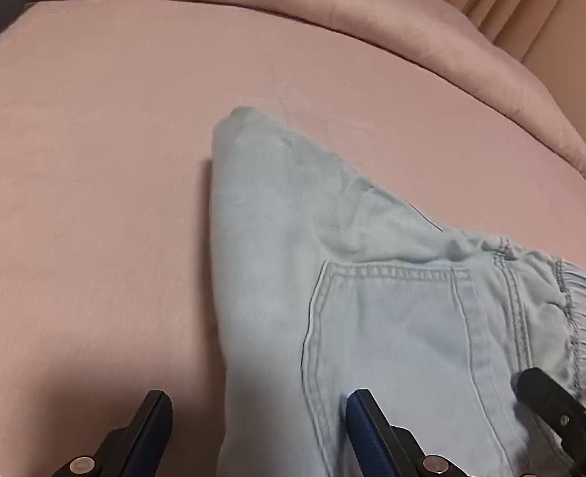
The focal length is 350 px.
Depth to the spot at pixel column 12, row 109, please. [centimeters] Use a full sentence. The distance between the lens and the spot at pixel column 12, row 109 is 17.6 centimeters.
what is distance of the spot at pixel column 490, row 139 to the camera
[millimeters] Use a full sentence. The spot at pixel column 490, row 139 lies at roughly 445 millimeters from the camera.
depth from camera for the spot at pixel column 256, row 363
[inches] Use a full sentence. The spot at pixel column 256, row 363 lies at roughly 4.3 inches from the camera.
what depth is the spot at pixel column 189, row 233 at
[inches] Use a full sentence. From the lens, the spot at pixel column 189, row 233 is about 6.5 inches away.
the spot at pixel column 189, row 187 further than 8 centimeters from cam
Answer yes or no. yes
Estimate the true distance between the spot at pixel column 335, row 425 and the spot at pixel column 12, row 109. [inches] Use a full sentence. The distance from the spot at pixel column 335, row 425 to the spot at pixel column 12, row 109 is 10.8 inches.
